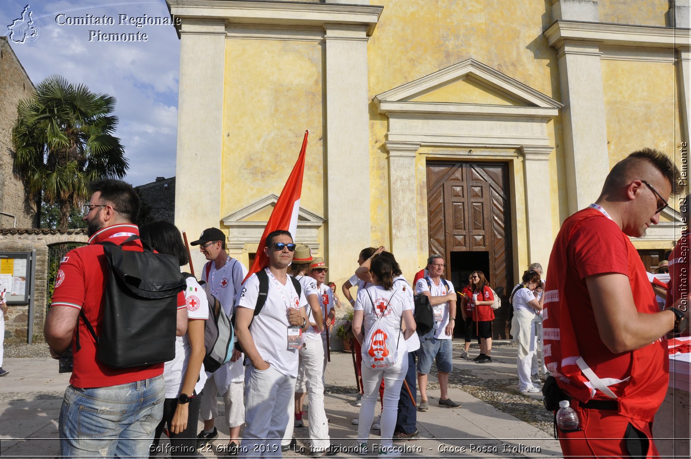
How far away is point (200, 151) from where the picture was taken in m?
12.3

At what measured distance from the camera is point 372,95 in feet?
43.6

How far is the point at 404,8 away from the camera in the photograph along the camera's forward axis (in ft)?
45.1

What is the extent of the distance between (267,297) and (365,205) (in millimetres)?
9009

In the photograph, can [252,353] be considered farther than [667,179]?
Yes

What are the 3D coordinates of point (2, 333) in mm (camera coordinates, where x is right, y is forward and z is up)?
(-6122, 8680, -1867)

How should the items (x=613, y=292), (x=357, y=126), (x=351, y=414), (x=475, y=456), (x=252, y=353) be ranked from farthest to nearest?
(x=357, y=126) > (x=351, y=414) > (x=475, y=456) > (x=252, y=353) > (x=613, y=292)

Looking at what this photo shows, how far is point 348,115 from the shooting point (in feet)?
42.1

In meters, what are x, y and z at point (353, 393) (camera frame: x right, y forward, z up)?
(0.12, 7.50, -2.53)

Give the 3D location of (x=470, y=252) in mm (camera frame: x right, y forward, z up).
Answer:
(4172, 16156, -775)

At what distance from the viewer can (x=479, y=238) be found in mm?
13711

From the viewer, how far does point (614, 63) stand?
14297 millimetres

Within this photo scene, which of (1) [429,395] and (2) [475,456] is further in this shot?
(1) [429,395]

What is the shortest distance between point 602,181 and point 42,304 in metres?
15.7

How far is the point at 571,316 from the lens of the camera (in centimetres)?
210

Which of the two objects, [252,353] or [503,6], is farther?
[503,6]

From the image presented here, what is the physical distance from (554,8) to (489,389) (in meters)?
11.8

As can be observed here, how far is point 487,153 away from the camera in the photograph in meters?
13.6

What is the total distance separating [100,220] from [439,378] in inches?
203

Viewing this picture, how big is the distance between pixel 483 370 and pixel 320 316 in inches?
216

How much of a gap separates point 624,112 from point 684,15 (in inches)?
129

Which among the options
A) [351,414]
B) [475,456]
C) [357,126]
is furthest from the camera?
[357,126]

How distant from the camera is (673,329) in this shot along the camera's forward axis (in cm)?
205
